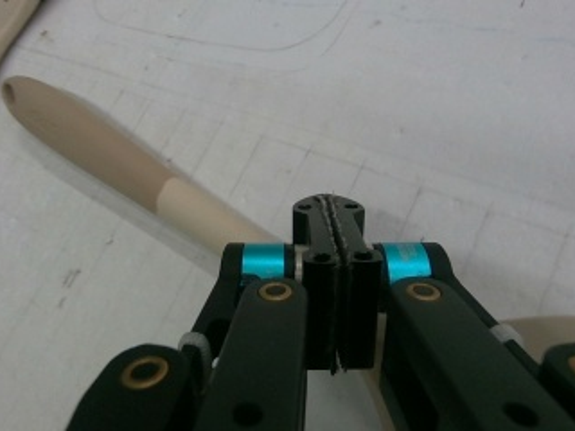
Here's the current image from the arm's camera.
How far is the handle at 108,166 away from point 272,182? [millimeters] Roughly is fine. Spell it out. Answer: sixty-five millimetres
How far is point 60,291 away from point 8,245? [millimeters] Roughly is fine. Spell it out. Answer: forty-one millimetres
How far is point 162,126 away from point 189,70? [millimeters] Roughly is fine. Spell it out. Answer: twenty-seven millimetres
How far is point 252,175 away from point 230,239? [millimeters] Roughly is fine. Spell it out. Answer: twenty-nine millimetres
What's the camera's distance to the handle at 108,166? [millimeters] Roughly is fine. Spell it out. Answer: one hundred forty-nine millimetres
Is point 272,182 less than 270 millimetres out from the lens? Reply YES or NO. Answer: YES
